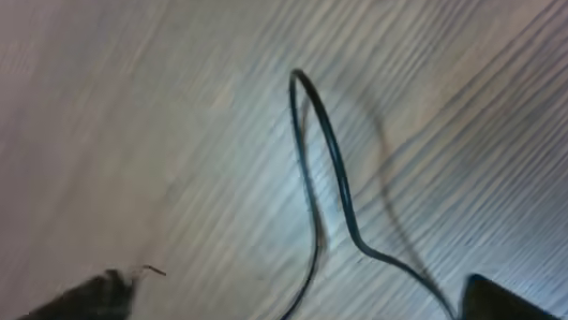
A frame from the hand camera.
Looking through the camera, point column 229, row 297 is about 0.305 metres away.
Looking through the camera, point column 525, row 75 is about 0.229 metres away.
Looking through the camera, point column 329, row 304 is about 0.281 metres away.
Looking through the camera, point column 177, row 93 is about 0.297 metres away.
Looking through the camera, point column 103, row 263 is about 0.337 metres away.
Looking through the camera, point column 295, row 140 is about 0.274 metres away.
